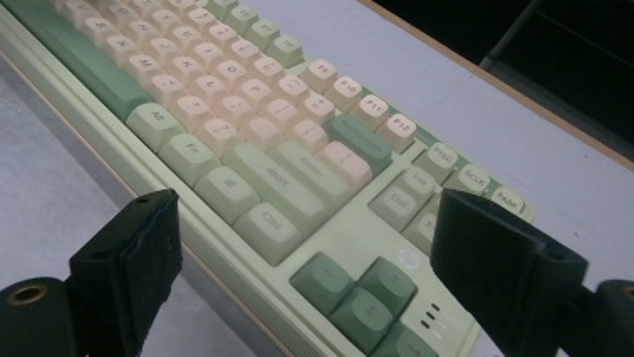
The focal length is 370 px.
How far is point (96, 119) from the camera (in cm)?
16.2
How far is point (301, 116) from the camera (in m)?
0.192
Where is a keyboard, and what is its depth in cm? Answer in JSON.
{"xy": [220, 116], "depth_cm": 17.8}
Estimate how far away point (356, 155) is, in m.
0.184
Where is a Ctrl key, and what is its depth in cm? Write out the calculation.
Position in the image: (264, 228)
Endpoints: (248, 211), (290, 253)
Apparent span = √((290 − 248)² + (253 − 211)²) = 59 px
True span ≈ 2.3 cm
Depth = focal length × true span / apparent span = 370 × 2.3 / 59 = 14.4 cm
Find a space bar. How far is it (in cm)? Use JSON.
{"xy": [104, 79], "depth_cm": 16.6}
